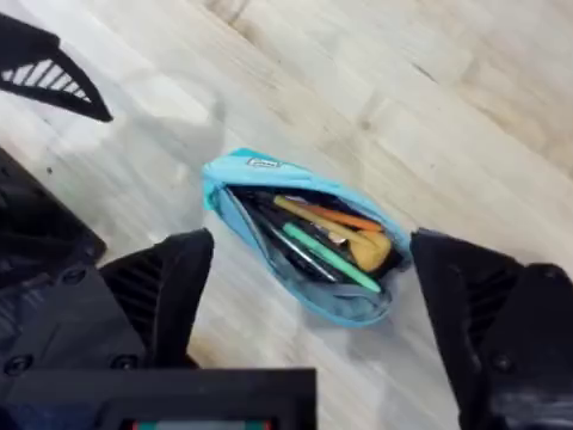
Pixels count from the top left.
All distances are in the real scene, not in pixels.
Point (x=43, y=137) lies at a distance from point (x=382, y=325) of about 45.7 centimeters.
Between point (x=43, y=137) and point (x=556, y=252), the one closer to the camera is point (x=556, y=252).
The distance separating point (x=333, y=197) and point (x=347, y=392) is roughly 20.8 centimeters.
